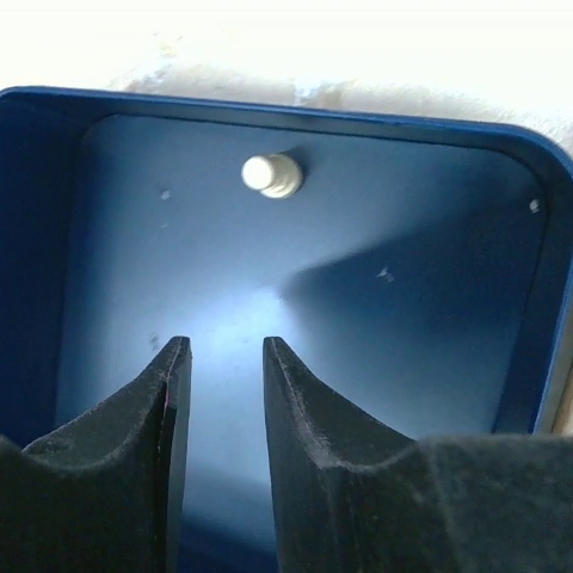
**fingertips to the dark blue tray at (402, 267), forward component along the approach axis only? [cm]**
Measured along the approach axis, the fingertips are short of the dark blue tray at (402, 267) by 4.0 cm.

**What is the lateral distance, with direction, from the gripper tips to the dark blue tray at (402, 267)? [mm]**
Laterally, the dark blue tray at (402, 267) lies away from the gripper tips by 62 mm to the right.

